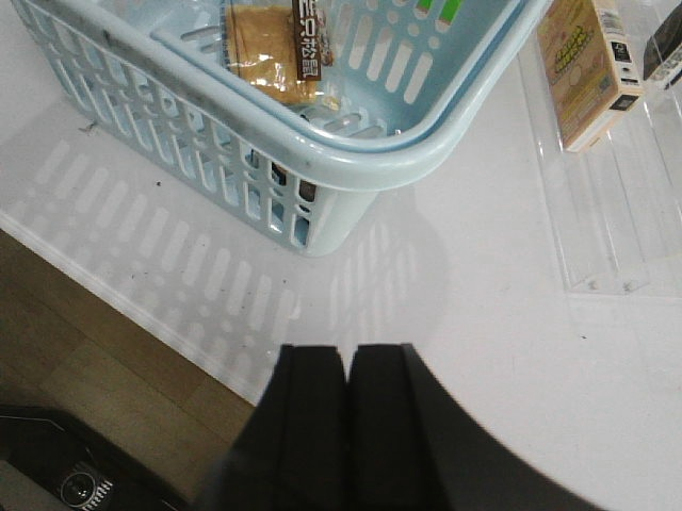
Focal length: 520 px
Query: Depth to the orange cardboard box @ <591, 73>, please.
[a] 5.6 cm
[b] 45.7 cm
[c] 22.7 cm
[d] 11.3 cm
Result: [b] 45.7 cm
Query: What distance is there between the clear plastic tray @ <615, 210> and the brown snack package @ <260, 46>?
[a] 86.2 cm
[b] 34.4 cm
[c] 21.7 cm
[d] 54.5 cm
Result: [b] 34.4 cm
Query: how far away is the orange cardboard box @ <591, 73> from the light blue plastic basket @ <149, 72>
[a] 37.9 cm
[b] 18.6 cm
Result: [a] 37.9 cm
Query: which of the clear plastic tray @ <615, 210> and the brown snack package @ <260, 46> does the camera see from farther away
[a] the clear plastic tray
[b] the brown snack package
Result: [a] the clear plastic tray
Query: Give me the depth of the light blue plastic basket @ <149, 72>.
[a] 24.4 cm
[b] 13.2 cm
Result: [a] 24.4 cm
